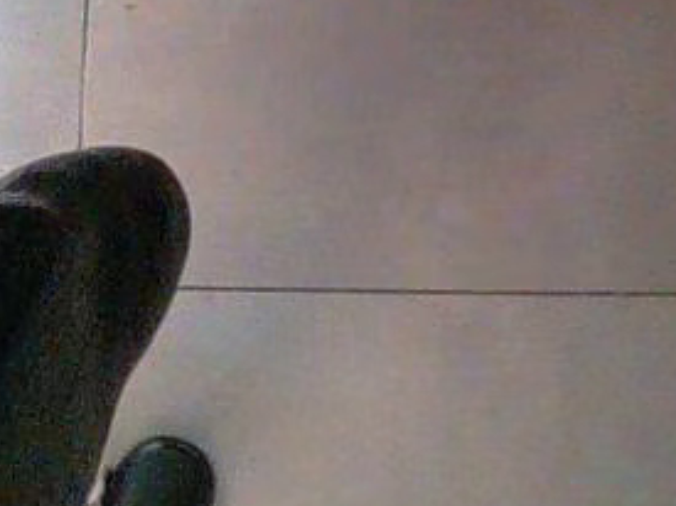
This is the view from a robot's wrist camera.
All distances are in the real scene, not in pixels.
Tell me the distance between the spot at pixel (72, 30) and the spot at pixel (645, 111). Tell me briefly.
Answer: Straight line: 381 mm.
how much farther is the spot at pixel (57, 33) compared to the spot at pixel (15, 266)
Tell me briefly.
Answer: Estimated 556 mm.
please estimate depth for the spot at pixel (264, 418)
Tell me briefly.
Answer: Maybe 649 mm.
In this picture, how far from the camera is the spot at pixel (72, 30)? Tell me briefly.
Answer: Depth: 629 mm.
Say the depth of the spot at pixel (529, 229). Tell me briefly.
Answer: Close to 650 mm.
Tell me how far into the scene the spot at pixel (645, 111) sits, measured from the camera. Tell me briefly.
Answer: I'd estimate 653 mm.
